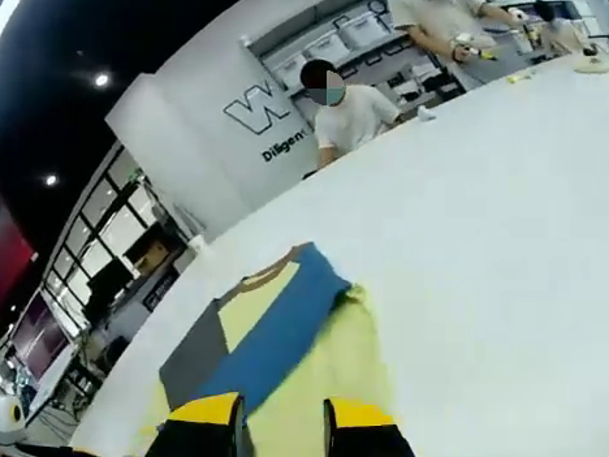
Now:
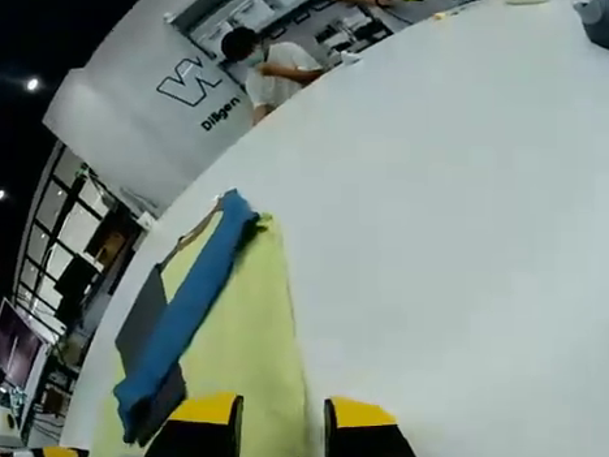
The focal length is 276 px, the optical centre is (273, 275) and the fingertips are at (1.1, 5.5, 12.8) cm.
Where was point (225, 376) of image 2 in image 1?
[301, 453]
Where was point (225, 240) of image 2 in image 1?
[307, 301]
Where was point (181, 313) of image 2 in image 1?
[247, 368]
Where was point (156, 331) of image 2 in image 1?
[214, 377]
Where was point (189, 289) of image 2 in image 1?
[258, 344]
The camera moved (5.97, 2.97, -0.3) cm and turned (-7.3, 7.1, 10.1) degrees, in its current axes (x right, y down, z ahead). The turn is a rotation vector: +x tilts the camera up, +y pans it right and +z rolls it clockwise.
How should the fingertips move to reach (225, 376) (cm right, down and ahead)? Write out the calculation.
Same point in image 1: (301, 453)
Lens distortion: too large to triangulate
Depth by eye ≈ 19.7 cm
Right of the camera ≈ -3.6 cm
Down from the camera ≈ 7.7 cm
Offset = (right, down, depth) - fingertips = (-3.6, 7.7, 19.7) - (1.1, 5.5, 12.8) = (-4.7, 2.2, 6.9) cm
Would the fingertips close on that exact spot? no
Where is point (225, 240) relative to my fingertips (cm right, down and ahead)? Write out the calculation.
Same point in image 1: (307, 301)
Lens distortion: small
With the camera's turn undone = (307, 301) rotated by (7.3, -7.1, -10.1) degrees = (274, 263)
Parallax in x = 274 - 225 = 49 px
Pixels from centre = 274 - 273 = 1 px
Depth = (focal length × move right - pixels from centre × move ahead) / parallax = (276 × 5.97 - 1 × (-0.3)) / 49 = (1647.72 - (-0.3)) / 49 = 1648.02 / 49 = 33.6 cm
Right of the camera = (x - centre x) × depth / focal length = (225 - 273) × 33.6 / 276 = -5.8 cm
Down from the camera = (y - centre y) × depth / focal length = (240 - 275) × 33.6 / 276 = -4.3 cm
Offset = (right, down, depth) - fingertips = (-5.8, -4.3, 33.6) - (1.1, 5.5, 12.8) = (-6.9, -9.8, 20.8) cm
Would the fingertips close on that exact spot? no
